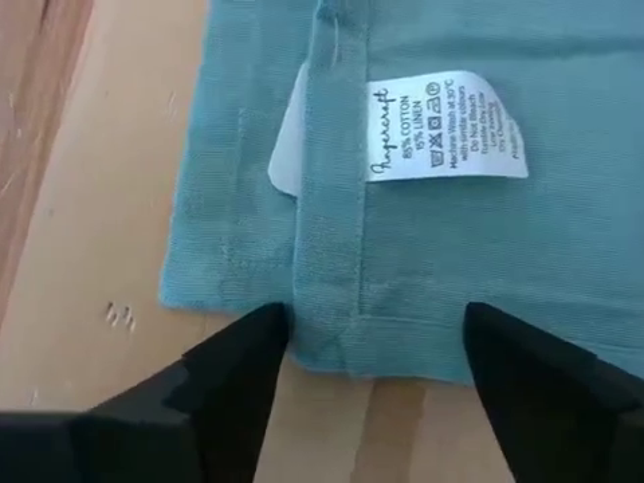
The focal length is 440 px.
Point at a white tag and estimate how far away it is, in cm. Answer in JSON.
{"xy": [444, 133], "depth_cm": 10.9}
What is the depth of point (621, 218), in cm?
11.3
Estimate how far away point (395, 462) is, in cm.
11.3
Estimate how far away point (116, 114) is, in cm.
10.6
